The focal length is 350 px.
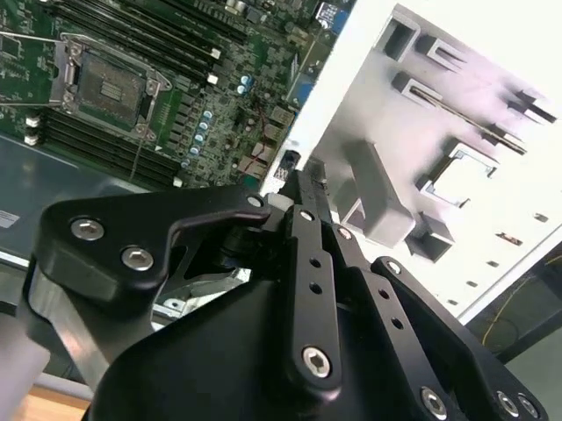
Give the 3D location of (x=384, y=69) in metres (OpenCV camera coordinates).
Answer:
(0.097, -0.129, 0.322)

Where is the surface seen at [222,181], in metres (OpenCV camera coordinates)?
(-0.062, -0.030, 0.376)

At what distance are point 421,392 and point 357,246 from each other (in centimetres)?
6.2

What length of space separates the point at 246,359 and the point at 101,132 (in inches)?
13.72

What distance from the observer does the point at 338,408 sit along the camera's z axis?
63mm

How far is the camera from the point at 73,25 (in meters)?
0.299

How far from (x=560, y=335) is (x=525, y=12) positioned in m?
1.881

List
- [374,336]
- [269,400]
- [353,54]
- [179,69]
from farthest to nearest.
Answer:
[179,69], [353,54], [374,336], [269,400]

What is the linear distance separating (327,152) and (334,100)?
7.51 inches

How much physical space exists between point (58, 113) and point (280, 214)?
321mm

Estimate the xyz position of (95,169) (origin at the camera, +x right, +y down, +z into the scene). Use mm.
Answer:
(-198, -42, 372)

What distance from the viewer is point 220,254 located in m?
0.107

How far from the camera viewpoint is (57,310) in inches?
2.77

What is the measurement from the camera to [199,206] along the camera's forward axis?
9.7 centimetres

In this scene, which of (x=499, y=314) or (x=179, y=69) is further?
(x=499, y=314)

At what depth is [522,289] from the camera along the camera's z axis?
1.536 m

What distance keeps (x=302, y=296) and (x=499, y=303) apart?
186.3cm

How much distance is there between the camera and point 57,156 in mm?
362

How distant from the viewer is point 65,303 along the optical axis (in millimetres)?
68

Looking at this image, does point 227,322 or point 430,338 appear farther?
point 430,338

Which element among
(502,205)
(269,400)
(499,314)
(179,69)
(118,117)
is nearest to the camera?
(269,400)

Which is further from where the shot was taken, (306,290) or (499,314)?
(499,314)

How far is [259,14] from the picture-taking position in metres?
0.240
